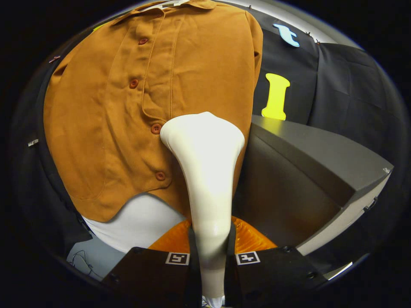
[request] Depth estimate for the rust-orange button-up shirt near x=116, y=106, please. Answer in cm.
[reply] That's 16.8 cm.
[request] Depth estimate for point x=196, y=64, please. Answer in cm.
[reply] That's 16.3 cm.
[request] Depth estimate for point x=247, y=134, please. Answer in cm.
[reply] That's 20.2 cm.
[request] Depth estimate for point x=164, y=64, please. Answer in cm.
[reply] That's 15.6 cm.
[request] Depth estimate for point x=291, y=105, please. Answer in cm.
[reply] That's 67.4 cm.
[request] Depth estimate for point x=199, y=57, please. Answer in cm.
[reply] That's 15.9 cm.
